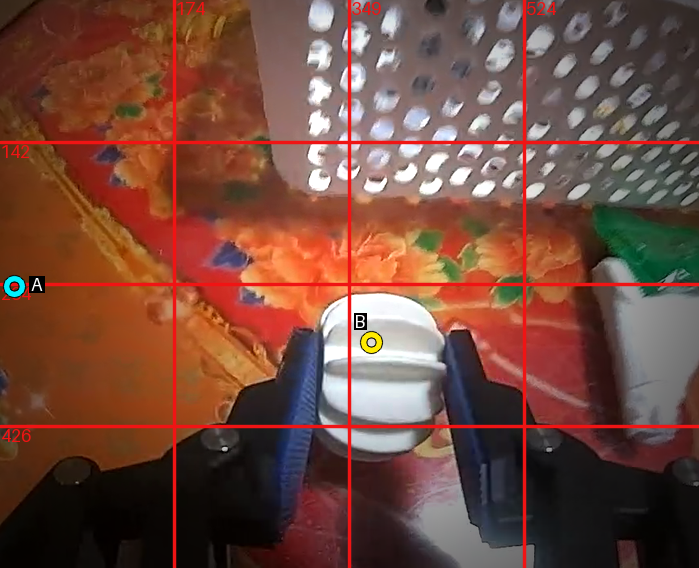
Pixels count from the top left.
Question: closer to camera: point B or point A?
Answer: point B

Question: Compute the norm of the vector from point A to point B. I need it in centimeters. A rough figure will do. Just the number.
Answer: 17

